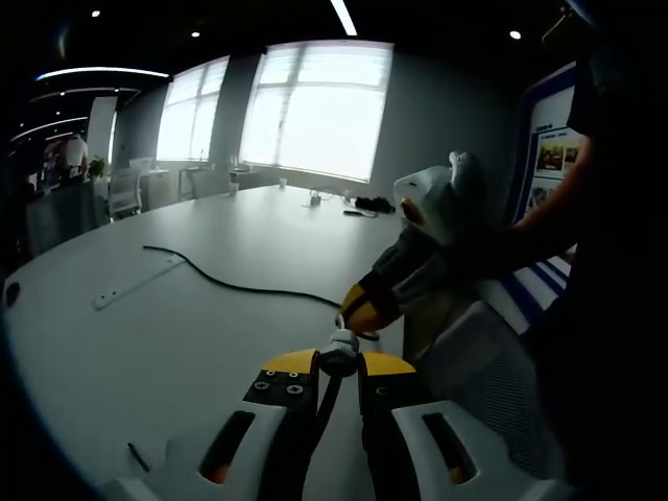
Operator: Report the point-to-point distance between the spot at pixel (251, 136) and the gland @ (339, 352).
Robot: 3.31 metres
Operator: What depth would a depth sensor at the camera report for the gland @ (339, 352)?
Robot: 0.11 metres
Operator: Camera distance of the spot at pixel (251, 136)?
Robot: 2.66 metres
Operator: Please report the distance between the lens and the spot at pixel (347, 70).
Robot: 1.99 metres
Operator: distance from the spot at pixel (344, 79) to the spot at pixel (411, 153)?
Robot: 1.24 metres
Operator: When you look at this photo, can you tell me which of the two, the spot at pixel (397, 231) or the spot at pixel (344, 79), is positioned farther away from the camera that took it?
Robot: the spot at pixel (344, 79)
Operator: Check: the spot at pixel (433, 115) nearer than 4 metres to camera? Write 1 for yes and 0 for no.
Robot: 1
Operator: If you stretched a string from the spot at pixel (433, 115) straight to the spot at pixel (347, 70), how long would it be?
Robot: 1.18 metres
